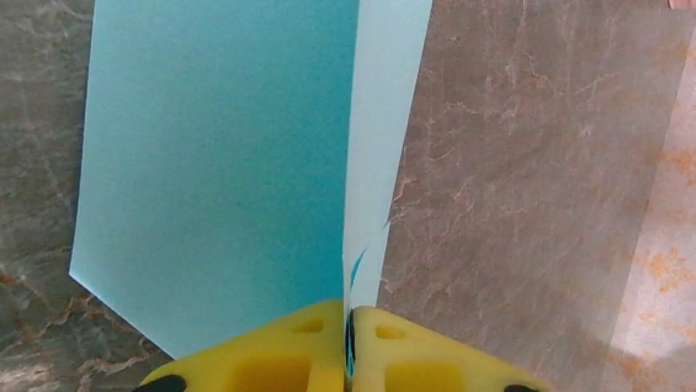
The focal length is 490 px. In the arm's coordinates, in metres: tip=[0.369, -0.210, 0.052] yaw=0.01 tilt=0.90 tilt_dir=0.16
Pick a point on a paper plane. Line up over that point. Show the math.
Paper plane: pixel (229, 104)
Going straight down, the gripper lands at: (251, 278)
Offset right in the image ≈ 0.001 m
Offset up in the image ≈ 0.041 m
Image right, in the arm's axes = (cos(yaw), sin(yaw)) = (cos(0.01), sin(0.01)) = (1.000, 0.010)
Image up, in the arm's axes = (-sin(yaw), cos(yaw)) = (-0.010, 1.000)
Move = offset right × image right + offset up × image up = 0.001 × (1.000, 0.010) + 0.041 × (-0.010, 1.000) = (0.001, 0.041) m
Goal = tip + move = (0.369, -0.210) + (0.001, 0.041) = (0.370, -0.169) m
Length of the move = √(0.001² + 0.041²) = 0.041 m
Already lined up (within 0.02 m)? 0.041 ≥ 0.02, so no
